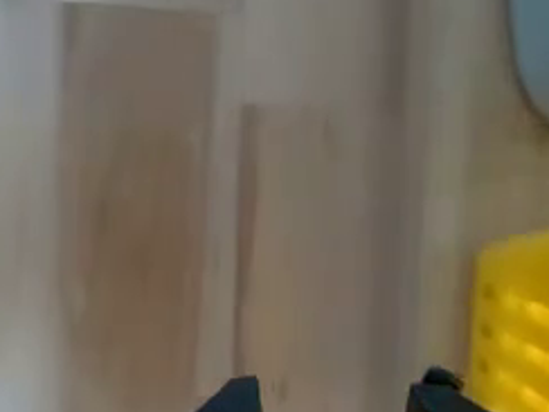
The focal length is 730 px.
Relative to the camera, the spot at pixel <5, 379> sits at a depth of 0.177 m.
By my estimate, the spot at pixel <223, 242> is 0.190 m from the camera.
The spot at pixel <372, 275> lies at roughly 0.202 m from the camera.
From where the picture was taken, the spot at pixel <361, 118> is about 0.202 m away.
